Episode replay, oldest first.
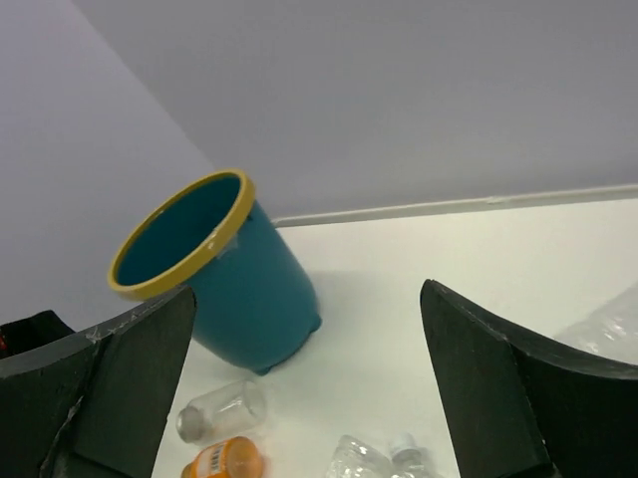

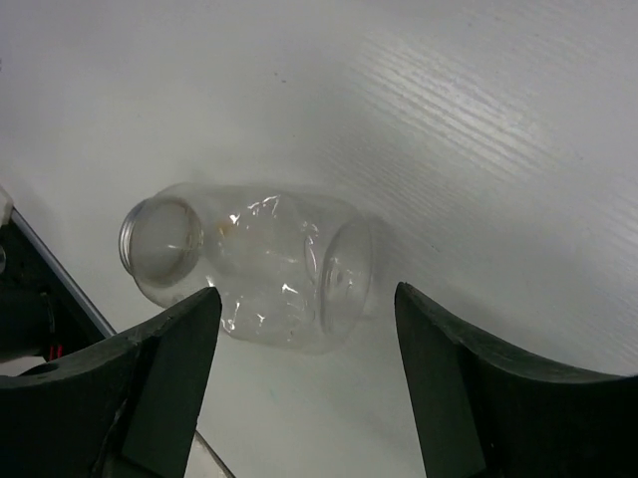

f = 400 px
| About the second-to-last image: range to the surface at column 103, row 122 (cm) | 79.2 |
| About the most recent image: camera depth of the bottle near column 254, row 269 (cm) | 24.6 |
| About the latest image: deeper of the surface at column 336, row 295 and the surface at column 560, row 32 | surface at column 336, row 295 |
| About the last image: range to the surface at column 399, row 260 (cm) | 20.3 |
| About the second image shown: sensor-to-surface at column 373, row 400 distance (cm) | 21.6 |
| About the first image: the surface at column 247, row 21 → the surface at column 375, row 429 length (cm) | 63.2 |
